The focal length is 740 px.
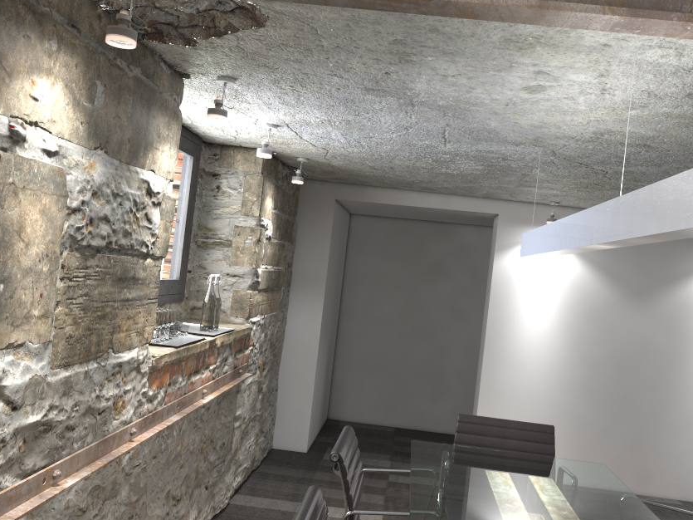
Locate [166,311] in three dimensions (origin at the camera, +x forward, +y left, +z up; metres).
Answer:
(3.25, 0.78, -0.22)

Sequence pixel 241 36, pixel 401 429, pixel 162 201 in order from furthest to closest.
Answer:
1. pixel 401 429
2. pixel 162 201
3. pixel 241 36

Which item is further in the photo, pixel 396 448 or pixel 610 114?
pixel 396 448

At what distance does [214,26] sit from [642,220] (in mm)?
1383

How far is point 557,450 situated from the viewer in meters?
5.64

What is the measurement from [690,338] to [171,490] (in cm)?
412

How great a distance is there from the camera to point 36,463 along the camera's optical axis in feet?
6.77

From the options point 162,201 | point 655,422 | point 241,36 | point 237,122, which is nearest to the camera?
point 241,36

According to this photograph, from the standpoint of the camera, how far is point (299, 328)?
19.2 ft

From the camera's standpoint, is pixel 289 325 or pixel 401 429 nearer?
pixel 289 325

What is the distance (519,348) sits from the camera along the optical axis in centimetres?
568

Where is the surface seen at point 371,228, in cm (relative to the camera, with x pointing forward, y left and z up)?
(718, -24, 31)

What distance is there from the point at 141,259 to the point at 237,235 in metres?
1.89

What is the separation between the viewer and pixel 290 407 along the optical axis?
584 centimetres

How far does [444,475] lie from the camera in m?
2.91

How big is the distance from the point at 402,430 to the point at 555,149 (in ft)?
13.8

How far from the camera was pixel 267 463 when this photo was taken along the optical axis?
5391 mm

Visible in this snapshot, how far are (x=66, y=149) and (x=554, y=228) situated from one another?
5.38 ft

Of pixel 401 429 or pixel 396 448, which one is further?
pixel 401 429

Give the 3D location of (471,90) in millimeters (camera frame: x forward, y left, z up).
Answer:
(2560, -439, 591)

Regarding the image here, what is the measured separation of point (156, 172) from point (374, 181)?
2.96 meters

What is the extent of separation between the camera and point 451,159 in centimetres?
410

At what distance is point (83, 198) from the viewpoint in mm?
2114
